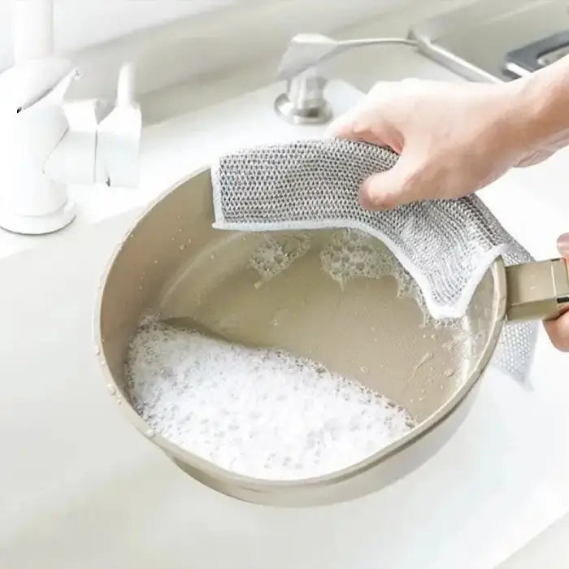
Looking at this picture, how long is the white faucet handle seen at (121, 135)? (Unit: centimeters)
around 6.9 cm
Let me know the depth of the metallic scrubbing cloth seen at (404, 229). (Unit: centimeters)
around 81.4 cm
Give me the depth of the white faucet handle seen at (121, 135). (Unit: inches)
around 32.8 in
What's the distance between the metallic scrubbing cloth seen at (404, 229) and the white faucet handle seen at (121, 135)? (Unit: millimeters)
around 166 mm
